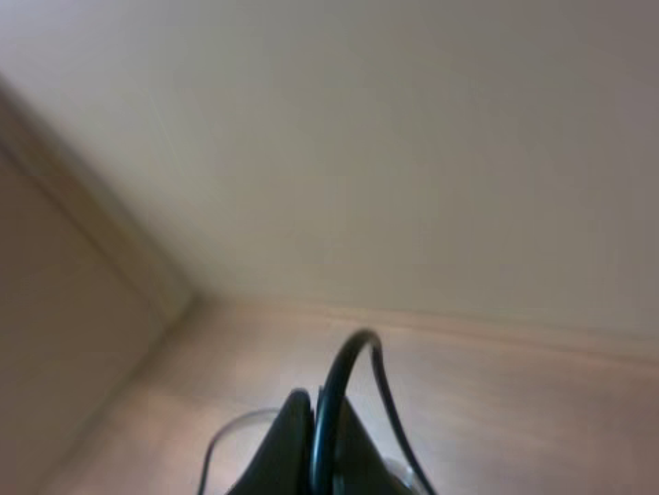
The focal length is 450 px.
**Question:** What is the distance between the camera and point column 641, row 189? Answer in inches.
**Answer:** 17.2 inches

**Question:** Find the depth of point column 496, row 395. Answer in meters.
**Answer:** 0.627 meters

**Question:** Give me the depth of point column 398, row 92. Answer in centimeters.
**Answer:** 48.4 centimeters

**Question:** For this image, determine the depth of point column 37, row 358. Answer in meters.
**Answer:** 0.929 meters

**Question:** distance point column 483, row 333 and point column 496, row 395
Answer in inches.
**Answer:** 4.3 inches

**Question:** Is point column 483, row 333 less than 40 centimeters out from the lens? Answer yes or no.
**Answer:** No

